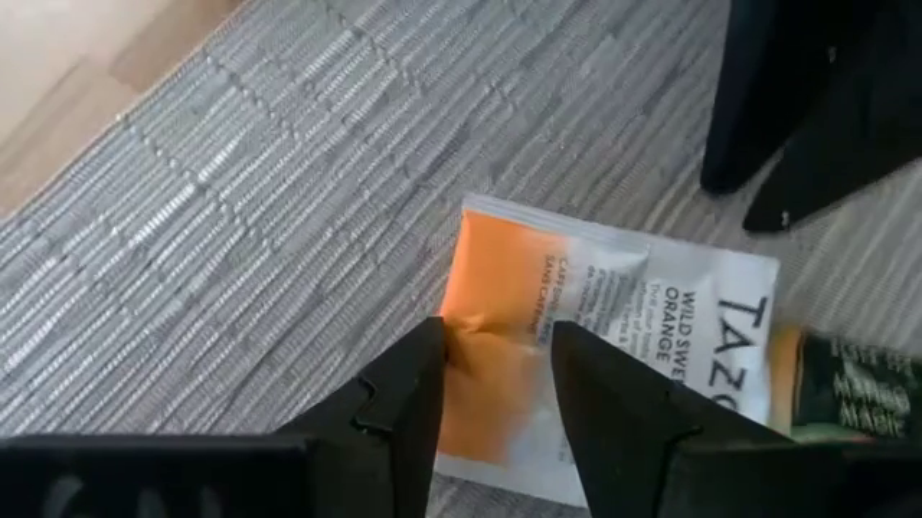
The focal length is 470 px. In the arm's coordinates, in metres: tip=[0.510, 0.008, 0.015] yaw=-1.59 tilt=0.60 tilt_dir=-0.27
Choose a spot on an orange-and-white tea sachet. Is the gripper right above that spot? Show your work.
Orange-and-white tea sachet: pixel (620, 324)
Where the gripper would land: (507, 344)
Gap right in the image: about 0.029 m
Gap up in the image: about 0.005 m
Image right, in the arm's axes = (cos(yaw), sin(yaw)) = (cos(-1.59), sin(-1.59)) = (-0.019, -1.000)
Image up, in the arm's axes = (-sin(yaw), cos(yaw)) = (1.000, -0.019)
Move = gap right * image right + gap up * image up = 0.029 * (-0.019, -1.000) + 0.005 * (1.000, -0.019) = (0.004, -0.029) m
Target = tip + move = (0.510, 0.008) + (0.004, -0.029) = (0.514, -0.021) m
Length of the move = sqrt(0.004^2 + (-0.029)^2) = 0.029 m
Lined up (within 0.02 m)? 0.029 >= 0.02, so no
